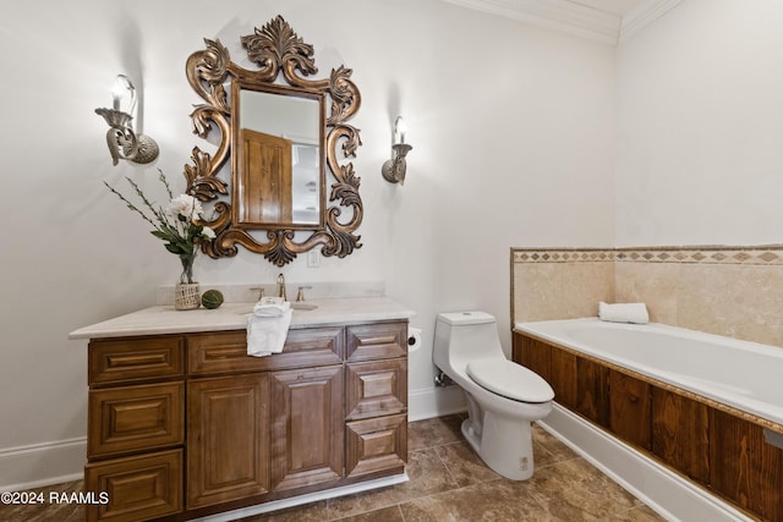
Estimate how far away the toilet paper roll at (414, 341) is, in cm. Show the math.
Edge pixels: (413, 327), (413, 352)
True size ≈ 14.3 cm
Apparent size = 352 - 327 = 25 px
Focal length ≈ 300 px
Depth = focal length · true size / apparent size = 300 · 14.3 / 25 = 171.6 cm
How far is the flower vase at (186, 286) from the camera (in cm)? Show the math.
Edge pixels: (187, 255), (187, 310)
True size ≈ 27.6 cm
Apparent size = 310 - 255 = 55 px
Depth = focal length · true size / apparent size = 300 · 27.6 / 55 = 150.5 cm
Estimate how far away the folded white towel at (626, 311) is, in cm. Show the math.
Edge pixels: (597, 312), (648, 313)
True size ≈ 38.8 cm
Apparent size = √((648 - 597)² + (313 - 312)²) = 51 px
Depth = focal length · true size / apparent size = 300 · 38.8 / 51 = 228.2 cm
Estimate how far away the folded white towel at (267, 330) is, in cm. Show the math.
Edge pixels: (269, 296), (269, 356)
True size ≈ 24.4 cm
Apparent size = 356 - 296 = 60 px
Depth = focal length · true size / apparent size = 300 · 24.4 / 60 = 122.0 cm
